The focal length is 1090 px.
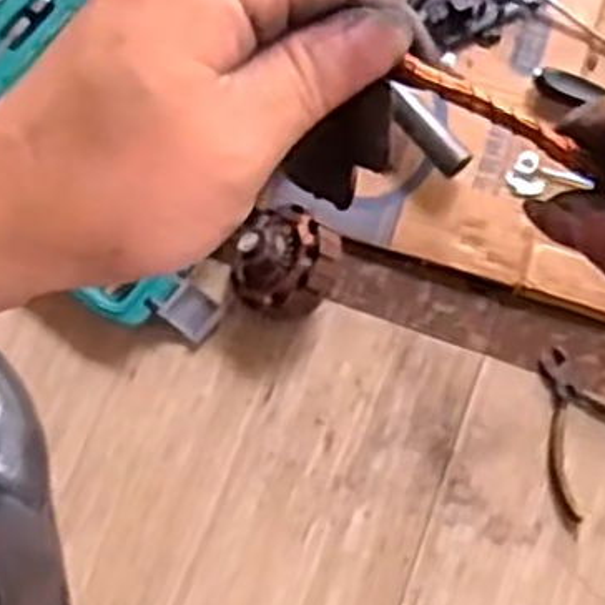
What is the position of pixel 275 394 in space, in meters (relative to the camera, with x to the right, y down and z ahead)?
(-0.018, 0.065, 0.804)

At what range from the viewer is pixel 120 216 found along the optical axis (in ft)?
0.849

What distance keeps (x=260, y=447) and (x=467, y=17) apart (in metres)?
0.353

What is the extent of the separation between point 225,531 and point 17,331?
0.207 metres

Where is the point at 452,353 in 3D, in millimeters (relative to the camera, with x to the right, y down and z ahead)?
(110, 36, 793)

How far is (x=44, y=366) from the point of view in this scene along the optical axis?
32.21 inches

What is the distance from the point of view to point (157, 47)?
25.5 centimetres

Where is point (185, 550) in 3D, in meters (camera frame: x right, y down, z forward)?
(-0.078, 0.170, 0.793)

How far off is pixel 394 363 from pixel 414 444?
2.35 inches

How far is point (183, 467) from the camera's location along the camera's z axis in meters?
0.804

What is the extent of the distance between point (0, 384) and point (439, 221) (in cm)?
32.5

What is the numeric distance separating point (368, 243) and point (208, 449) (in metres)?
0.185

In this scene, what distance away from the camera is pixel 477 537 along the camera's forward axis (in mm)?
773

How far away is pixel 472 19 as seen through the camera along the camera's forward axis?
2.652ft

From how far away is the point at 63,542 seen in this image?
0.794 meters

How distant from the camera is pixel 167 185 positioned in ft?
0.851

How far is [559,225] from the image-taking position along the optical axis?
0.293m

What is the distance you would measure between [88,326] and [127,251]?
1.880 feet
